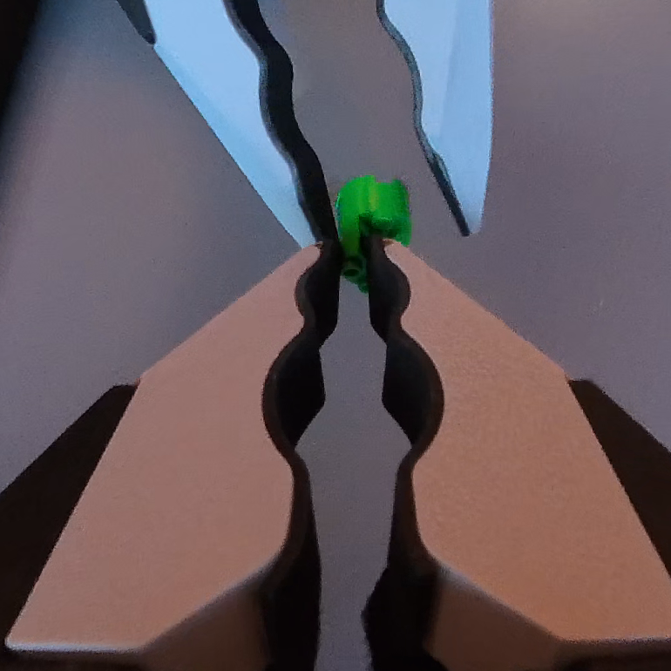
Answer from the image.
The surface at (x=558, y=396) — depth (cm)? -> Roughly 9.2cm
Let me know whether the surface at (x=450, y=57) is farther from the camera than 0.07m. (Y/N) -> Y
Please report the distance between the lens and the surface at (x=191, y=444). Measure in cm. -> Roughly 8.7cm
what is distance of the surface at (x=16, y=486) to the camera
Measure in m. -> Roughly 0.083m
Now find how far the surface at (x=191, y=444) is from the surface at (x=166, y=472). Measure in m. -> Roughly 0.005m
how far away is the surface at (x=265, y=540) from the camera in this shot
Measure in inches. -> Roughly 3.0in
